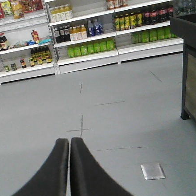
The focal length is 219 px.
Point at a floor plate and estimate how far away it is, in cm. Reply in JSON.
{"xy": [153, 171], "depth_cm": 129.3}
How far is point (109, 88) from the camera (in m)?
2.446
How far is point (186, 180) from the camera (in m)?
1.191
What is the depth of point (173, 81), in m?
2.287
